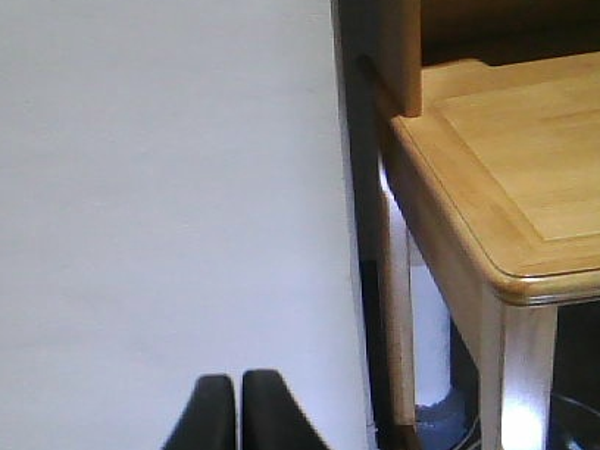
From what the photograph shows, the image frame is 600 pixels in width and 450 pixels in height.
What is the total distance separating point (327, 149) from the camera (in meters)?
0.753

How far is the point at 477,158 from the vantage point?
0.653 m

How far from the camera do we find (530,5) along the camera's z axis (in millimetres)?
931

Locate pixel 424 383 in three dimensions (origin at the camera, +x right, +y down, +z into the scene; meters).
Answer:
(0.207, 0.266, 1.253)

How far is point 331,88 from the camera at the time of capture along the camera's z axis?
2.372 feet

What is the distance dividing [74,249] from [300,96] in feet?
0.959

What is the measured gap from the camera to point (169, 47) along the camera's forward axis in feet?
2.253

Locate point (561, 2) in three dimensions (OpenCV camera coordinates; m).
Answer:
(0.312, -0.269, 0.932)

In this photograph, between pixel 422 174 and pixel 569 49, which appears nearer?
pixel 422 174

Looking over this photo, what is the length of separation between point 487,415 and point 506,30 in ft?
1.729

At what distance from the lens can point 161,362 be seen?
2.812ft

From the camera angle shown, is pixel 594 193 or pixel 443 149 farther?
pixel 443 149

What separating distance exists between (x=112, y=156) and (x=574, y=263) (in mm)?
444

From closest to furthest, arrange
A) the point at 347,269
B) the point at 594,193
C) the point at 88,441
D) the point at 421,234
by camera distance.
the point at 594,193
the point at 421,234
the point at 347,269
the point at 88,441

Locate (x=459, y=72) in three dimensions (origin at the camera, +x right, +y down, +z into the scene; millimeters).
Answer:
(177, -170, 847)

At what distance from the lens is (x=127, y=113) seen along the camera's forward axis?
0.712 meters

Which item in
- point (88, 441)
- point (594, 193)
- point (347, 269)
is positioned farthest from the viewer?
point (88, 441)

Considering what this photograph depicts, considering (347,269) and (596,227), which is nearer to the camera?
(596,227)

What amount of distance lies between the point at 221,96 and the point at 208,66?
3.2 cm

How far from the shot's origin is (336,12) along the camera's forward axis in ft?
2.281

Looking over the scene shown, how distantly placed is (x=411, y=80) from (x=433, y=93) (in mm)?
68

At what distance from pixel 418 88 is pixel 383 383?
2.043ft

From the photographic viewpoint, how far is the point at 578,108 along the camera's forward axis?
0.718m
